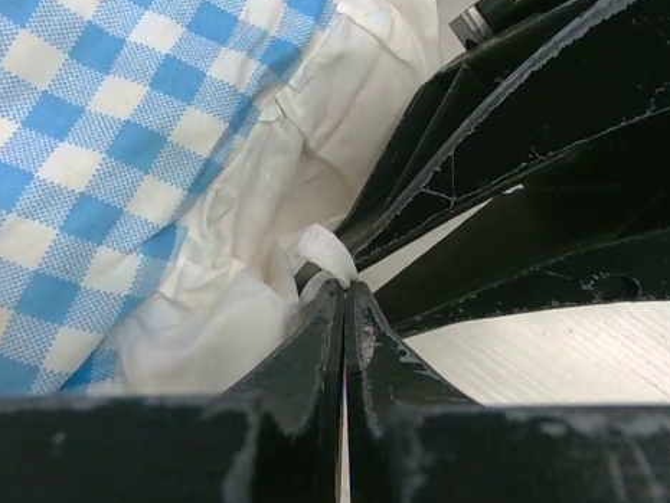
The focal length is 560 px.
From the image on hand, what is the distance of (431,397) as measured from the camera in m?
0.078

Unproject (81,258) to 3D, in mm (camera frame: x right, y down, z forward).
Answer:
(-59, 2, 133)

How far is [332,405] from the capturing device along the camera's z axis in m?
0.077

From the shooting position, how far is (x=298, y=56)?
6.11 inches

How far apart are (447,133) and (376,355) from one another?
7.3cm

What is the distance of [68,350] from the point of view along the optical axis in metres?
0.132

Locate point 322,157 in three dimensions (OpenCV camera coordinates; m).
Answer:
(-0.004, -0.030, 0.177)

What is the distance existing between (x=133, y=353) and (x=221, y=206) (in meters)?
0.046

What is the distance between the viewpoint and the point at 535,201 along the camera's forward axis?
0.448 ft

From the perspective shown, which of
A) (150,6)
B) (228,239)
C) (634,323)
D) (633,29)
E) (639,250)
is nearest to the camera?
(633,29)

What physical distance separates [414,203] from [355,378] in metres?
0.055

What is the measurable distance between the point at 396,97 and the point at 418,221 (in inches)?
2.23

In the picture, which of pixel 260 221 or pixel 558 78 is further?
pixel 260 221

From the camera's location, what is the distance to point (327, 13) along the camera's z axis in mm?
158

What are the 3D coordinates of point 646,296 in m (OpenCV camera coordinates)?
(0.065, 0.009, 0.115)

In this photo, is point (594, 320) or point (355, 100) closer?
point (355, 100)

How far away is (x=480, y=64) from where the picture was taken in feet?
0.467

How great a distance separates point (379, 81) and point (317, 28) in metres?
0.025

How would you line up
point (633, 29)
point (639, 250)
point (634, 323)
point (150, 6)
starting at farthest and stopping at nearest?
1. point (634, 323)
2. point (150, 6)
3. point (639, 250)
4. point (633, 29)

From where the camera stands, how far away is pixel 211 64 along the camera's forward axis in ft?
0.464

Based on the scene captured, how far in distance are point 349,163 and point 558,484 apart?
0.156 metres

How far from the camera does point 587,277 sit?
0.390 feet
